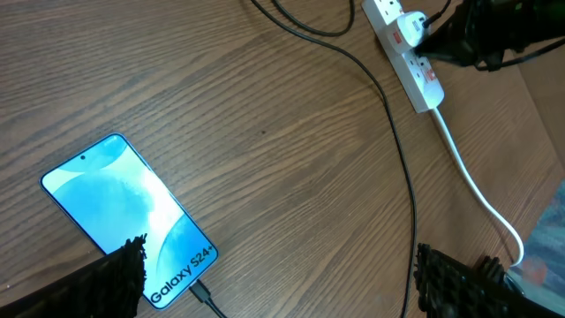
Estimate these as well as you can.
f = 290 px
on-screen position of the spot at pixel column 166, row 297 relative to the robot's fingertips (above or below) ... below
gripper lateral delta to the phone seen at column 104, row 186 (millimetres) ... left by 159
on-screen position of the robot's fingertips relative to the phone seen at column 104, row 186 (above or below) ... below
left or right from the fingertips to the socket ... right
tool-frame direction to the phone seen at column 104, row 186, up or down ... down
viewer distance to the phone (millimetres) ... 254
